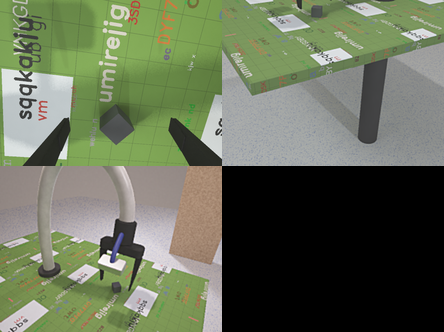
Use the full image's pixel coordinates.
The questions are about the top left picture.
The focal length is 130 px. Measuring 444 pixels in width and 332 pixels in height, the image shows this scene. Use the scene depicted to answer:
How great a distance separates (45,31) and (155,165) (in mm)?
228

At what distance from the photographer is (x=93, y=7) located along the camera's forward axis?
137 millimetres

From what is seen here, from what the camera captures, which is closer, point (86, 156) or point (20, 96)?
point (20, 96)

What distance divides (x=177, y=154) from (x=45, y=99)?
0.648 ft

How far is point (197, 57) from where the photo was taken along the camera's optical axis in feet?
0.517

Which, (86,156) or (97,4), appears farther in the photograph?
(86,156)

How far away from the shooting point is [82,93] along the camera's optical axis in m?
0.157

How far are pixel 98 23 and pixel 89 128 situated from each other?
12.9cm

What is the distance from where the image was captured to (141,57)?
153 millimetres

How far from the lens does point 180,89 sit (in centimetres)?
16.5

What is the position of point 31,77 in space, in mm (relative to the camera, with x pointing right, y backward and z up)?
(-91, -148, 6)

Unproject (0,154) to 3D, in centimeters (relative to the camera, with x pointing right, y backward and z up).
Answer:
(-14.3, -16.6, -9.2)

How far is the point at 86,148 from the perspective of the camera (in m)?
0.174

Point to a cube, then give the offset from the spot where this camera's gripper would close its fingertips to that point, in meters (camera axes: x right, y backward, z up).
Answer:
(116, 124), offset (-0.004, -0.006, -0.003)

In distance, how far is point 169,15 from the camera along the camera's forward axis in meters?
0.145

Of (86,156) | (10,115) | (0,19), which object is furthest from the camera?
(86,156)

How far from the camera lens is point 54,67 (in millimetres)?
148

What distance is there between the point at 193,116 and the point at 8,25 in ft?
0.808
